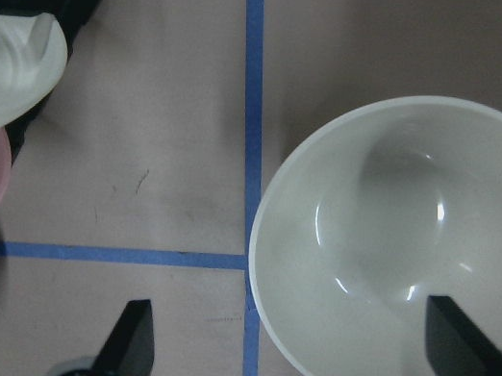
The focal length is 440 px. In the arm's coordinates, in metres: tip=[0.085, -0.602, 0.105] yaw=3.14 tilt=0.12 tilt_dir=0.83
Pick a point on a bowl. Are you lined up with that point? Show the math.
Bowl: pixel (414, 198)
Going straight down, the gripper lands at: (286, 208)
Gap right in the image ≈ 0.075 m
Gap up in the image ≈ 0.007 m
Image right, in the arm's axes = (cos(yaw), sin(yaw)) = (cos(3.14), sin(3.14)) = (-1.000, 0.002)
Image up, in the arm's axes = (-sin(yaw), cos(yaw)) = (-0.002, -1.000)
Move = gap right × image right + gap up × image up = 0.075 × (-1.000, 0.002) + 0.007 × (-0.002, -1.000) = (-0.075, -0.007) m
Goal = tip + move = (0.085, -0.602) + (-0.075, -0.007) = (0.010, -0.609) m
Length of the move = √((-0.075)² + (-0.007)²) = 0.075 m
Lined up (within 0.02 m)? 0.075 ≥ 0.02, so no
